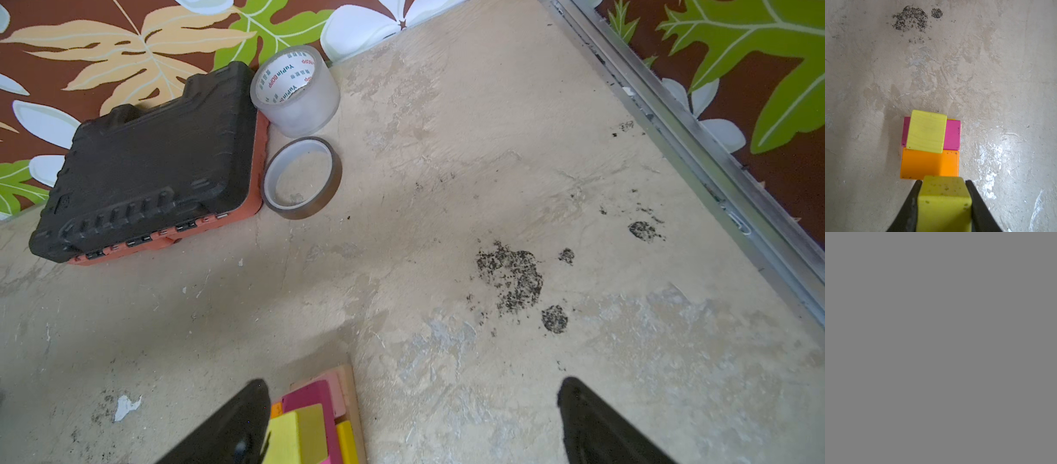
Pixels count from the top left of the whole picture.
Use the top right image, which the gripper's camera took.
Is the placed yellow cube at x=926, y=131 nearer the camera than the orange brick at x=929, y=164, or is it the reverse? It's the placed yellow cube.
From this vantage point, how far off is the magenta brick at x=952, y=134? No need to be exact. It's 136 millimeters away.
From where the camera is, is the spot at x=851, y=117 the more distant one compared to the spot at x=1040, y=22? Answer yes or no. No
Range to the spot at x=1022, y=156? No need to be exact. Its depth is about 176 millimeters.
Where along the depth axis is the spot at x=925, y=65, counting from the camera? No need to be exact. Looks like 197 millimeters.
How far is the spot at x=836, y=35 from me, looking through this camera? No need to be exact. About 204 millimeters.
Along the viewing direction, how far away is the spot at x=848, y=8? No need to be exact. The camera is 213 millimeters from the spot at x=848, y=8.
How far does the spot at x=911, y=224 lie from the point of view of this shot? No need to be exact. 62 millimeters.
